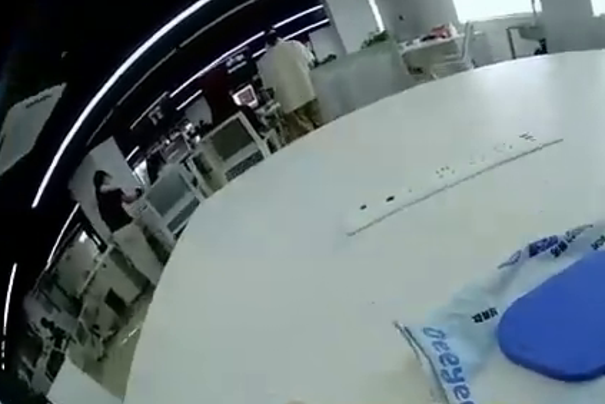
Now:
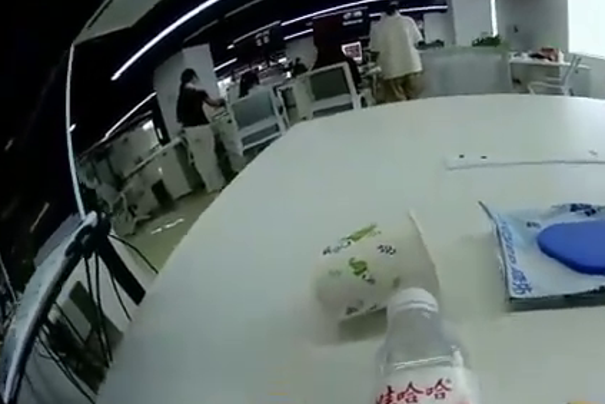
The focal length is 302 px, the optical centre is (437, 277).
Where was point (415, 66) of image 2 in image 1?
[310, 92]
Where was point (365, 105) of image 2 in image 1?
[273, 149]
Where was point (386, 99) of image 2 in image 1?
[293, 134]
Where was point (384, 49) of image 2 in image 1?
[277, 83]
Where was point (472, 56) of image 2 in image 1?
[363, 60]
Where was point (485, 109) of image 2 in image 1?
[385, 120]
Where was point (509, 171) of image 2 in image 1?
[430, 209]
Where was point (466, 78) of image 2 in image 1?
[362, 86]
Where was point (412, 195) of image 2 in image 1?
[315, 298]
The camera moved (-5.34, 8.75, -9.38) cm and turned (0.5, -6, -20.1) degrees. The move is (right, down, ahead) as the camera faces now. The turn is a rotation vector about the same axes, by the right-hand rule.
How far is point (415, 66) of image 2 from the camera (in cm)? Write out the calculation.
Match in image 1: (310, 92)
Lens distortion: too large to triangulate
Depth by eye ≈ 212.6 cm
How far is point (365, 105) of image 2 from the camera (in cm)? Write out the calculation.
Match in image 1: (273, 149)
Lens distortion: too large to triangulate
Depth by eye ≈ 232.2 cm
